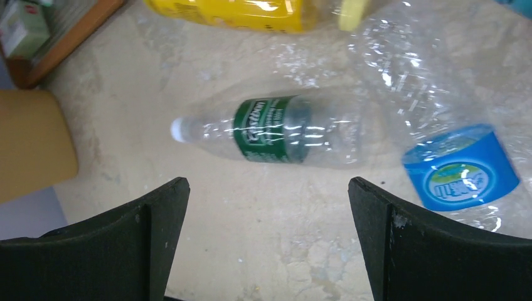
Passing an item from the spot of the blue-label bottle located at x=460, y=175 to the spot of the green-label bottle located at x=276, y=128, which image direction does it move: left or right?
Left
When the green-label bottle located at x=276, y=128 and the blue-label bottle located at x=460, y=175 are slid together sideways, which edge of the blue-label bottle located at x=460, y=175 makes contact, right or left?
Left
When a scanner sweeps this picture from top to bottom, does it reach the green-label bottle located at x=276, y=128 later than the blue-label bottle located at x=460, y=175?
No
